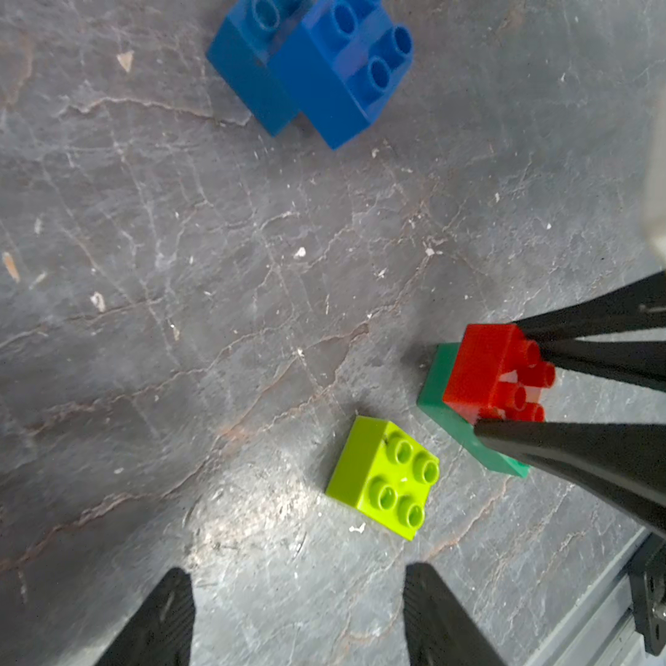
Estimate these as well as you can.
Seen from my wrist camera, is the red-green-red lego assembly seen at (x=502, y=375) above or below my line, and how far (cm)?
It's 1.3 centimetres up.
Say the move that gets the fingers lined up with the blue brick seen at (x=342, y=59). (in cm)
Move 1.3 centimetres to the right and 10.6 centimetres up to align with the blue brick seen at (x=342, y=59).
How far in front of the end effector tip, along its axis, is the blue brick seen at (x=342, y=59) (cm)?
About 7.7 centimetres along the axis.
How far forward, along the gripper's axis, is the red-green-red lego assembly seen at (x=502, y=375) from the tips of the jaws (cm)?
Something like 7.3 centimetres.
The green brick seen at (x=387, y=472) — depth (cm)?
Somewhere near 14.8 centimetres.
